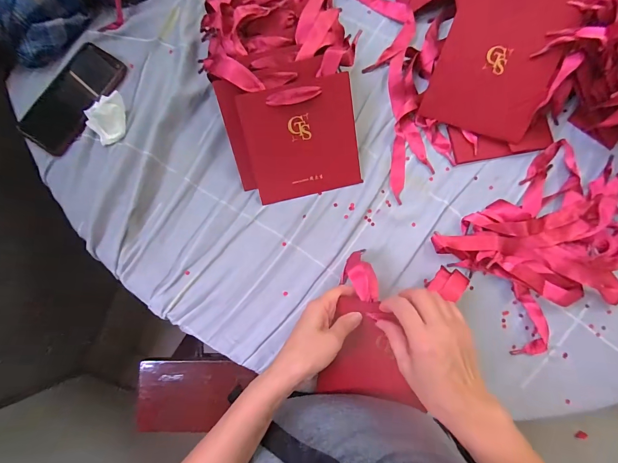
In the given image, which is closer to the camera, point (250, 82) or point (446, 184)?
point (250, 82)

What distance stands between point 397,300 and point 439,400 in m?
0.093

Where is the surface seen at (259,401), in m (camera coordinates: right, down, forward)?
(-0.047, 0.160, 0.286)

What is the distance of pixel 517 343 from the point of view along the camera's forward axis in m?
0.401

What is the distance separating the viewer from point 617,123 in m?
0.400

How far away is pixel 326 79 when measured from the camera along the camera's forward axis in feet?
1.219

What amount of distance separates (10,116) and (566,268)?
0.784 m

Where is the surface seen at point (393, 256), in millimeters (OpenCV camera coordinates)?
(113, 34, 418)

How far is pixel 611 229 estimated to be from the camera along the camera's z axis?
0.427m

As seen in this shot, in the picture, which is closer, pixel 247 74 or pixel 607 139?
pixel 247 74

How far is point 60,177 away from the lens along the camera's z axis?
414 millimetres

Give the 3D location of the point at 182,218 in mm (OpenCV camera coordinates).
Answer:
(-174, -18, 417)

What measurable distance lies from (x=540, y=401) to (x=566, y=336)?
88mm

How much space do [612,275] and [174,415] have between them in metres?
0.829

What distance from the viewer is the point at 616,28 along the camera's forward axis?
0.365m

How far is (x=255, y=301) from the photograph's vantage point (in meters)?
0.402

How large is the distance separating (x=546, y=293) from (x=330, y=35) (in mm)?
420

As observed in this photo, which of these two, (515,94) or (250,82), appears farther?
(515,94)

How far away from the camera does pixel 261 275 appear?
40.9cm

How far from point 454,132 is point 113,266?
1.641 ft

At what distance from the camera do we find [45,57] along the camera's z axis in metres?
0.434
